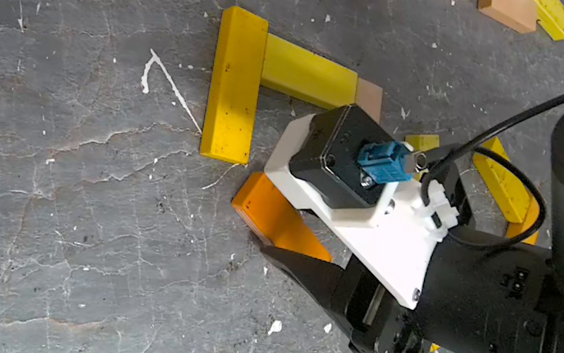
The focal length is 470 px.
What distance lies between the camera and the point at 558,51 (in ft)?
2.049

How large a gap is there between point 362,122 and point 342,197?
0.031 meters

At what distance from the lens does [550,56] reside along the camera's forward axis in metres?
0.611

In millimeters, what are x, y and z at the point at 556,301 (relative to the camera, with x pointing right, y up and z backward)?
(106, -46, -218)

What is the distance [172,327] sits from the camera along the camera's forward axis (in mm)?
282

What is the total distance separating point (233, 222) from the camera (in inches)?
12.22

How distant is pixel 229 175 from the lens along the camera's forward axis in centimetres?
30.7

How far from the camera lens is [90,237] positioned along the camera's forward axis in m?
0.246

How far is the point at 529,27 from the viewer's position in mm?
549

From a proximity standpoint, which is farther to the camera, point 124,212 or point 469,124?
point 469,124

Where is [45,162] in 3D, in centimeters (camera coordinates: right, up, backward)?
(-12.5, 0.7, -22.8)

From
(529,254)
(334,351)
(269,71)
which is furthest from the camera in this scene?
(334,351)

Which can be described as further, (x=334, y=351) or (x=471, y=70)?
(x=471, y=70)

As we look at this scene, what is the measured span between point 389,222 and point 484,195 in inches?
12.92

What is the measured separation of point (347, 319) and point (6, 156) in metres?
0.186

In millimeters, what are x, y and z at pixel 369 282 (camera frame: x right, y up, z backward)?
(40, -49, -252)

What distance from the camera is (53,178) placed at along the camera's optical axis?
0.231m

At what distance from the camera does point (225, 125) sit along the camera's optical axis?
0.287 metres

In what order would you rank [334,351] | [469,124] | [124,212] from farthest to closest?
1. [469,124]
2. [334,351]
3. [124,212]

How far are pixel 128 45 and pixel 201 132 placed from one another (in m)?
0.067

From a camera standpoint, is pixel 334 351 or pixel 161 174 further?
pixel 334 351

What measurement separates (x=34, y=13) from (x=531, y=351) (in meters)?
0.270

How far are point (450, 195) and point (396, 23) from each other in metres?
0.217
